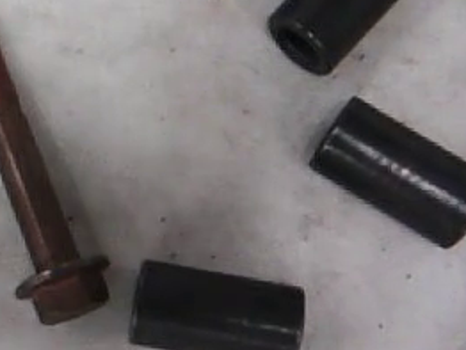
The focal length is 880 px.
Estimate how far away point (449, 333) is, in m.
0.19
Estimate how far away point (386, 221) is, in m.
0.19
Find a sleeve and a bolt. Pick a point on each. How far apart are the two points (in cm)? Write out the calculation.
Sleeve: at (217, 315), depth ≈ 17.3 cm
Bolt: at (24, 160), depth ≈ 18.3 cm
Difference across the image ≈ 5.0 cm
Depth difference = 18.3 - 17.3 = 1.0 cm
Total distance = √(difference across the image² + depth difference²) = √(5.0² + 1.0²) = 5.1 cm
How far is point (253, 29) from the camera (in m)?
0.20
